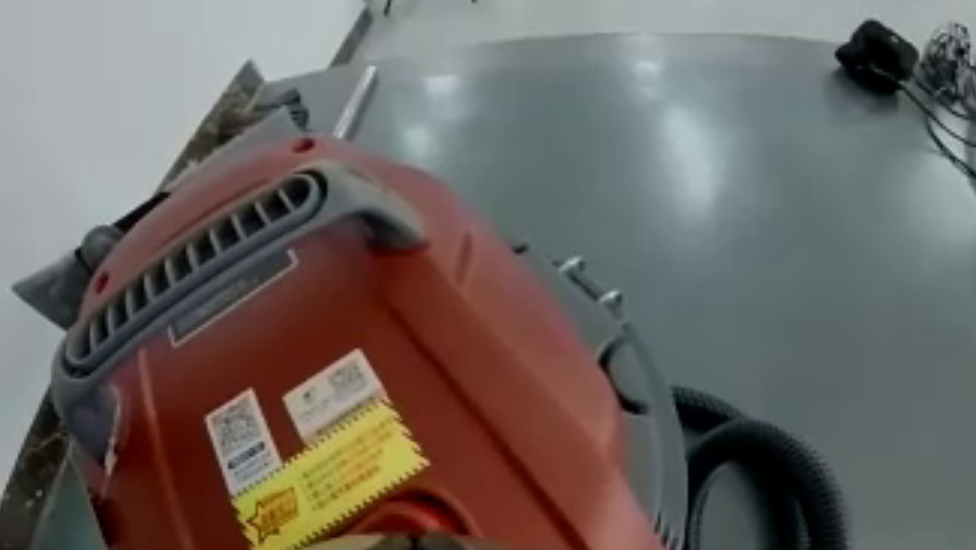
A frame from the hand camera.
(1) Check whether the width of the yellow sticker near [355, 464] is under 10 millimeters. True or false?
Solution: False.
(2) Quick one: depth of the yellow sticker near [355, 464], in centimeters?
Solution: The depth is 13.5 centimeters.
